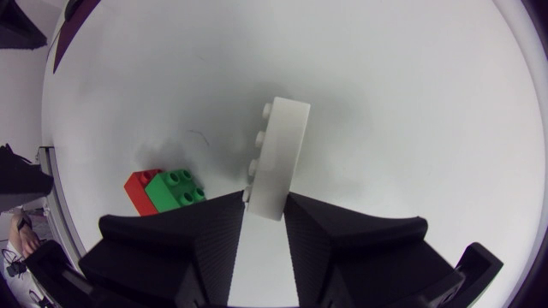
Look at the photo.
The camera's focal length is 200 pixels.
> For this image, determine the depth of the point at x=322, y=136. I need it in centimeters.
12.3 centimeters
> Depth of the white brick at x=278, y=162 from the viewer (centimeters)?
10.8 centimeters
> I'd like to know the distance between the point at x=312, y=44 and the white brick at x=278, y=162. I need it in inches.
3.4 inches
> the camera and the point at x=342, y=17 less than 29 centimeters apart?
yes
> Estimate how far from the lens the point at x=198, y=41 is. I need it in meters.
0.139 meters
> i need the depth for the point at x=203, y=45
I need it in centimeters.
13.8 centimeters
